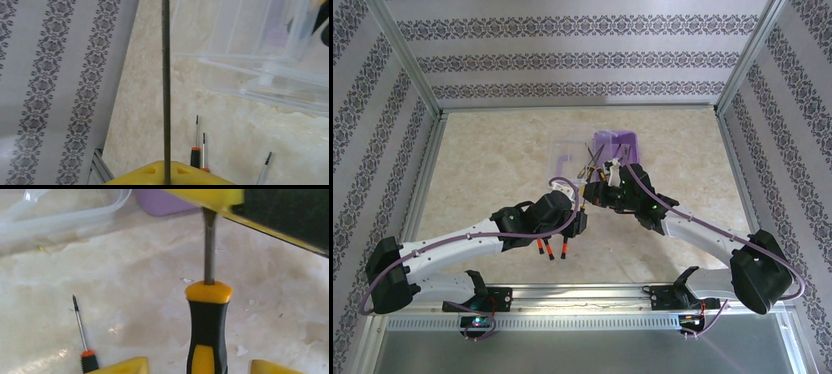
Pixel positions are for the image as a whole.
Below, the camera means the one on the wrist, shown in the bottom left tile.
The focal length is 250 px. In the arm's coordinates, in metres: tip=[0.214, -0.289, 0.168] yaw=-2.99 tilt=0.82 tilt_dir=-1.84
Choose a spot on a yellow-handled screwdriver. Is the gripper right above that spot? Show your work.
Yellow-handled screwdriver: pixel (206, 361)
Where the gripper would land: (200, 371)
Gap right in the image ≈ 0.001 m
Gap up in the image ≈ 0.004 m
Image right, in the arm's axes = (cos(yaw), sin(yaw)) = (cos(-2.99), sin(-2.99)) = (-0.989, -0.151)
Image up, in the arm's axes = (-sin(yaw), cos(yaw)) = (0.151, -0.989)
Move = gap right * image right + gap up * image up = 0.001 * (-0.989, -0.151) + 0.004 * (0.151, -0.989) = (0.000, -0.004) m
Target = tip + move = (0.214, -0.289) + (0.000, -0.004) = (0.214, -0.293) m
Length of the move = sqrt(0.000^2 + (-0.004)^2) = 0.004 m
Lined up (within 0.02 m)? 0.004 < 0.02, so yes
